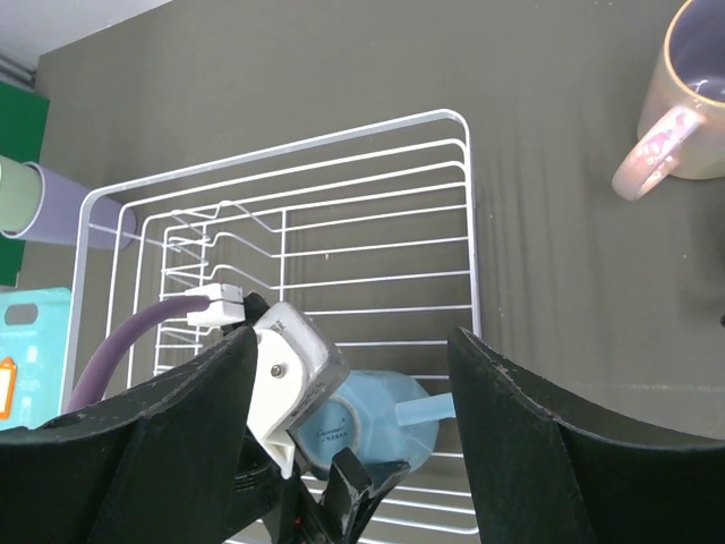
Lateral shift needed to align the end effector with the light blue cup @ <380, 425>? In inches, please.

0.6in right

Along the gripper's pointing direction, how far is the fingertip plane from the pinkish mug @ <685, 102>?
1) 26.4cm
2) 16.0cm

2) 16.0cm

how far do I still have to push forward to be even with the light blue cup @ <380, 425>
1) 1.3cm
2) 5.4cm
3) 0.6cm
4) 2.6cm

4) 2.6cm

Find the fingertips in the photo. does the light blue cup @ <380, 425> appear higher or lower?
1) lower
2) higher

1) lower

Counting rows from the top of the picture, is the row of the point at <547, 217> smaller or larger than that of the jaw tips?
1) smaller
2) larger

1) smaller

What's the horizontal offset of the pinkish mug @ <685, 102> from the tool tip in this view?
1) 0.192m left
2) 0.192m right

2) 0.192m right

